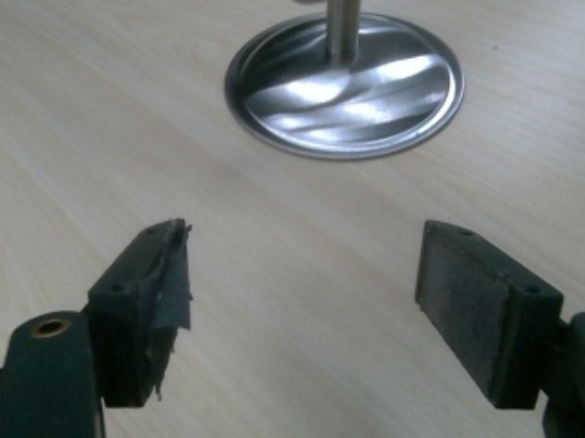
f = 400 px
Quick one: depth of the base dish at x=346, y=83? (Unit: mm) 243 mm from the camera.
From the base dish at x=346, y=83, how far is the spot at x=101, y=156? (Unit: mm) Roughly 153 mm in a straight line.
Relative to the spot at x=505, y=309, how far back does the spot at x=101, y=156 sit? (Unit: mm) Roughly 154 mm.
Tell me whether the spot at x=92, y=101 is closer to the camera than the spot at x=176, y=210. Nope.
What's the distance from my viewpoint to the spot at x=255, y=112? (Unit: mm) Around 235 mm.
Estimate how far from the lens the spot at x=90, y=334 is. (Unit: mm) Estimated at 64 mm.
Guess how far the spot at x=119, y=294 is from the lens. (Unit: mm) Maybe 65 mm.
